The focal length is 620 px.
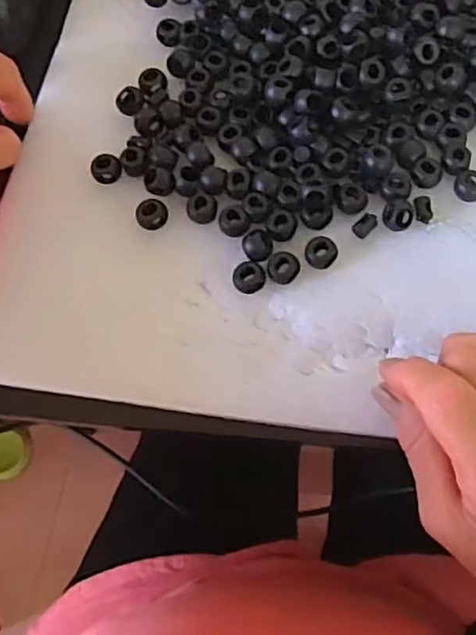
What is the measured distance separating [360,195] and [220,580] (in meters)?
0.261

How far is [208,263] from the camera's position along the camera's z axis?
1.153 feet

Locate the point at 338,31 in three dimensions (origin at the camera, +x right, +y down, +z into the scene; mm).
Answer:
(61, -174, 357)

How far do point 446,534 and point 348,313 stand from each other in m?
0.120

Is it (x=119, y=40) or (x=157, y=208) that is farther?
(x=119, y=40)

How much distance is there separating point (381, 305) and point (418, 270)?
0.095 ft

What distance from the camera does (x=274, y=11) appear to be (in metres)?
0.372

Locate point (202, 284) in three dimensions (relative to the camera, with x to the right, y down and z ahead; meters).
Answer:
(-0.019, -0.020, 0.351)

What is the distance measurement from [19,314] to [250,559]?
229mm

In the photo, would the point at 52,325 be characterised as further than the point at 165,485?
No

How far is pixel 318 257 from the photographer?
333 mm

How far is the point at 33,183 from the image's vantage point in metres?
0.376

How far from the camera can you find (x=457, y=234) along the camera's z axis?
329 millimetres

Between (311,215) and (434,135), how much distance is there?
8.8 cm

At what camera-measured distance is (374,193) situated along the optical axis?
1.120 feet

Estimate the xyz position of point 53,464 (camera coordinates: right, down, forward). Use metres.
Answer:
(-0.305, 0.241, 1.094)

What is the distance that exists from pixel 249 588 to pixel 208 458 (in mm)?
208

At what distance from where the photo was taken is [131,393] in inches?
13.49

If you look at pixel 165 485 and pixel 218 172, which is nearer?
pixel 218 172

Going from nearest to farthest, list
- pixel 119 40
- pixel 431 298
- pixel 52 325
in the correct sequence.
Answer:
pixel 431 298
pixel 52 325
pixel 119 40

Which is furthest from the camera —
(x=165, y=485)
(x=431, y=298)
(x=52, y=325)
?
(x=165, y=485)

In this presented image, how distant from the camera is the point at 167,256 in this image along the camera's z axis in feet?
1.171

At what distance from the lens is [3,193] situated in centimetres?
37.9
